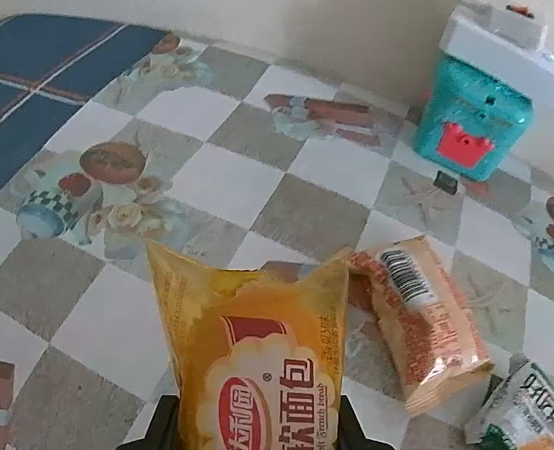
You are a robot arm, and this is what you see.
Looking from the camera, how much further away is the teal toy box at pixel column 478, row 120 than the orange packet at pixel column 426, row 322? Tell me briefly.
Around 8.2cm, I think.
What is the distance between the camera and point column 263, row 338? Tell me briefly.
It's 10.4cm away.
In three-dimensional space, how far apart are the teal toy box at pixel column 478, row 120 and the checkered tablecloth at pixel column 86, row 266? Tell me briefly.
Roughly 28.5cm in a straight line.
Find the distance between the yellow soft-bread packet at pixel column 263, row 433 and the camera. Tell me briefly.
About 9.1cm.
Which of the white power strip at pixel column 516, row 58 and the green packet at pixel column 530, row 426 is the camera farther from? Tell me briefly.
The white power strip is the farther one.
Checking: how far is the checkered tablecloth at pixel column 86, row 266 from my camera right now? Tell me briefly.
Depth: 23.6cm.
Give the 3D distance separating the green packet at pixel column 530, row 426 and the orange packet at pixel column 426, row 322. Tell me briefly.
They're about 8.8cm apart.
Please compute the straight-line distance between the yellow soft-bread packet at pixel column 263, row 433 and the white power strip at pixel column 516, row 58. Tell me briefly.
About 29.0cm apart.
